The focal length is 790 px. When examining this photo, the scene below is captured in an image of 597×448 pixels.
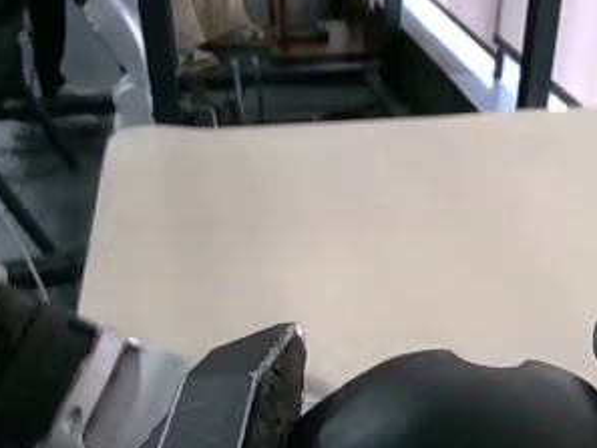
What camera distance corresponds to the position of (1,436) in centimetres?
27.2

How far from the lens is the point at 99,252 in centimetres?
56.1

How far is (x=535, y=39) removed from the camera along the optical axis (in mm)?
1511

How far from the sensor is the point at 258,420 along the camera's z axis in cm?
7.6

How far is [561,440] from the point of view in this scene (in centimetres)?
7.3

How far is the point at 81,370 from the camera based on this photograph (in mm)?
279

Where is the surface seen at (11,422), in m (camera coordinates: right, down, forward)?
(-0.097, 0.068, 0.270)

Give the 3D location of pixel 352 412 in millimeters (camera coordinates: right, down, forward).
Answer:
(6, 19, 80)

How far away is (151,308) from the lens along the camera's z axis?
0.50 meters

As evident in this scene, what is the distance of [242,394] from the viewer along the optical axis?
0.08 m

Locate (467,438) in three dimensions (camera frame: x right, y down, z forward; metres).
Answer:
(0.016, 0.020, 0.072)

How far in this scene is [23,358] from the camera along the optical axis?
277mm
